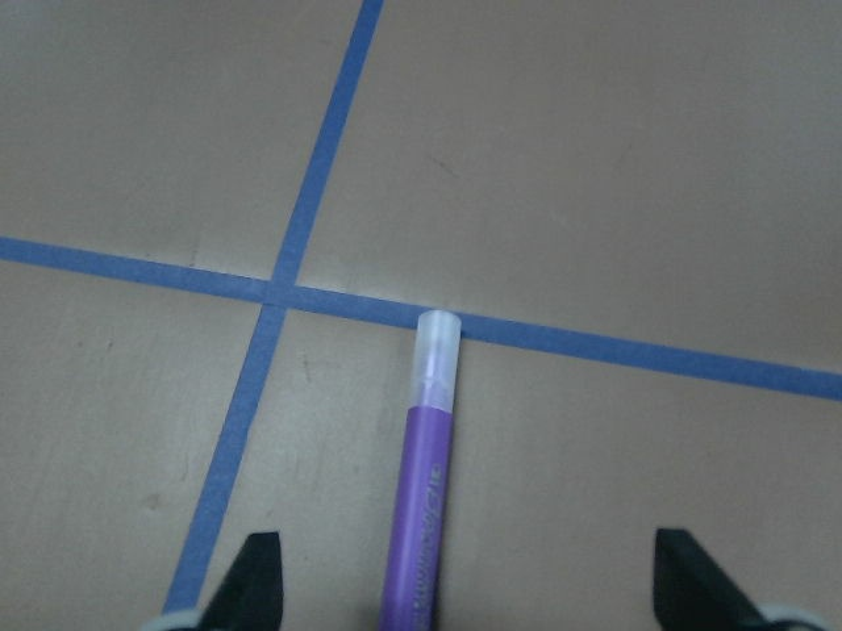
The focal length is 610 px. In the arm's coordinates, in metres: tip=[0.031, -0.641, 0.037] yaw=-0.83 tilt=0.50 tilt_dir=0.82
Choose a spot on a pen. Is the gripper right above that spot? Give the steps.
Pen: at (428, 500)
Where the gripper would land: (468, 542)
Offset right in the image ~ -0.012 m
Offset up in the image ~ 0.012 m
Image right, in the arm's axes = (cos(yaw), sin(yaw)) = (cos(-0.83), sin(-0.83)) = (0.675, -0.738)
Image up, in the arm's axes = (-sin(yaw), cos(yaw)) = (0.738, 0.675)
Move = offset right * image right + offset up * image up = -0.012 * (0.675, -0.738) + 0.012 * (0.738, 0.675) = (0.001, 0.017) m
Goal = tip + move = (0.031, -0.641) + (0.001, 0.017) = (0.032, -0.624) m
Length of the move = sqrt(0.001**2 + 0.017**2) = 0.017 m
Lined up (within 0.02 m)? 0.017 < 0.02, so yes
